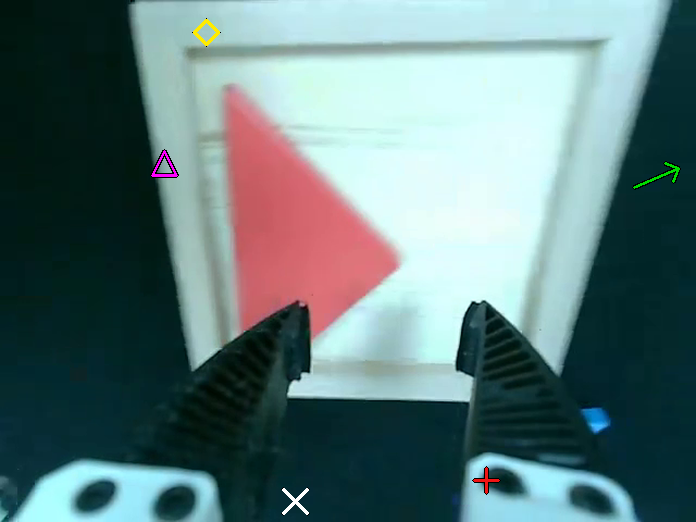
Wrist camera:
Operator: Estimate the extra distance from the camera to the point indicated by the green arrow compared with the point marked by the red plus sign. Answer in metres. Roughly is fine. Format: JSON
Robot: {"result_m": 0.07}
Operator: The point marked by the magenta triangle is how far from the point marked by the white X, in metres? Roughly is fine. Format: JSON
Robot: {"result_m": 0.15}
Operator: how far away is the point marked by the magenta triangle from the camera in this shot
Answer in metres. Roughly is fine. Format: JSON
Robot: {"result_m": 0.14}
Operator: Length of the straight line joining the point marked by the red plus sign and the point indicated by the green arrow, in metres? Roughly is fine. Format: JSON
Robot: {"result_m": 0.12}
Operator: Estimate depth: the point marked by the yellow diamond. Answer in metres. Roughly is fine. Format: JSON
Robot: {"result_m": 0.13}
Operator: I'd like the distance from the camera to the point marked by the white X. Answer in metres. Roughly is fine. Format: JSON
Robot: {"result_m": 0.21}
